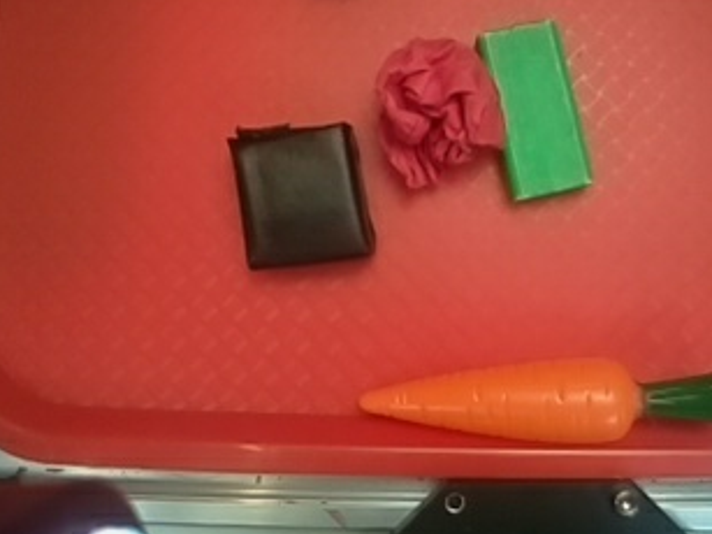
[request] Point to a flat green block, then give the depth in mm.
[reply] x=534, y=112, 260mm
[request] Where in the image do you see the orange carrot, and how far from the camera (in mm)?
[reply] x=534, y=398, 254mm
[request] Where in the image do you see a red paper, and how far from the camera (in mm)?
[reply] x=432, y=112, 244mm
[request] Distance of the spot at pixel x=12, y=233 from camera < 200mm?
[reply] No
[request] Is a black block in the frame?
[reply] Yes
